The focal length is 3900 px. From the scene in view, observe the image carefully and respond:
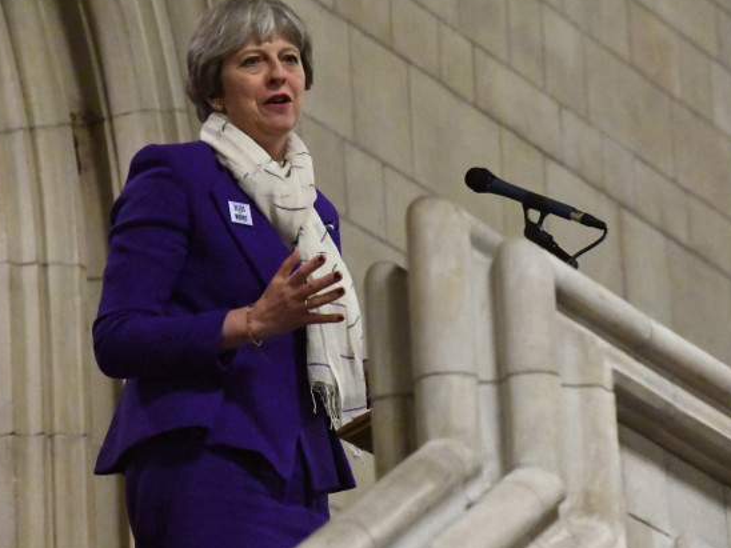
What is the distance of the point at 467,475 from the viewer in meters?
6.11

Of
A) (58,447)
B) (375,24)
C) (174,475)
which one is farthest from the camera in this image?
(375,24)

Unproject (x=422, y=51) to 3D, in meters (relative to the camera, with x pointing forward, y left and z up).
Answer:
(12.17, -0.18, 0.69)

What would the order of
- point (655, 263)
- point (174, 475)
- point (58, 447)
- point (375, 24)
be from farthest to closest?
point (655, 263) → point (375, 24) → point (58, 447) → point (174, 475)

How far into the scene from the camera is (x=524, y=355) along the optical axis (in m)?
6.31

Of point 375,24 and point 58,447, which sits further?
point 375,24

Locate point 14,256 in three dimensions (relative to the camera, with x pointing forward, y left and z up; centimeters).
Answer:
(1018, 92, 5)

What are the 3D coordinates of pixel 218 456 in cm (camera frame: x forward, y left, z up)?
(606, 23, -28)

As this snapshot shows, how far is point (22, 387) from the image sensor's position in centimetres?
1001

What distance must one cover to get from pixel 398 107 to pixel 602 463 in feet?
17.8

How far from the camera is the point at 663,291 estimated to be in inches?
557

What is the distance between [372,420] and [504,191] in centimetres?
150

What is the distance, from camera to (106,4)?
33.8 ft

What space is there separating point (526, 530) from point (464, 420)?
244mm

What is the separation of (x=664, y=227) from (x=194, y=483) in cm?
844

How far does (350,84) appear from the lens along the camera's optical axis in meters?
11.4

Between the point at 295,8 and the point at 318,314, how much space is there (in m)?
5.03

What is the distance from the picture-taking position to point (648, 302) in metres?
14.0

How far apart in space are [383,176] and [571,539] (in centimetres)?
534

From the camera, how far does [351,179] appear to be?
11180 mm

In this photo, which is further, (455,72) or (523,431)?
(455,72)

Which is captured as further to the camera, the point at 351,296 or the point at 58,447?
the point at 58,447

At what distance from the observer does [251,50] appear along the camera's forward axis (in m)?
6.59
